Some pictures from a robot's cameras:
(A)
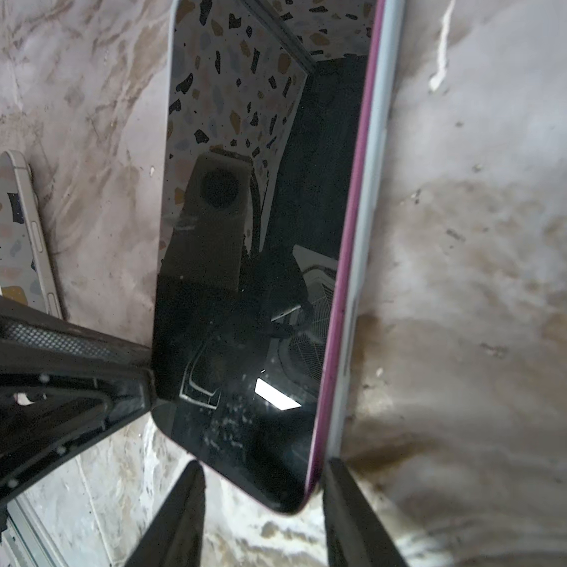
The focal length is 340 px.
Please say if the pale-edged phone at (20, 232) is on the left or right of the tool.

Left

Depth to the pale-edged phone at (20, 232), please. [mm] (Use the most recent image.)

205 millimeters

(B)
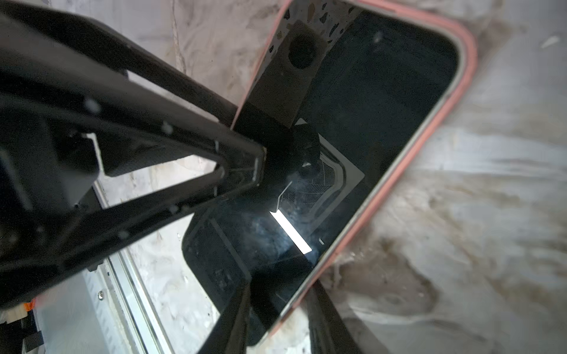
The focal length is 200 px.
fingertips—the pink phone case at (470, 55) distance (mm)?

111 millimeters

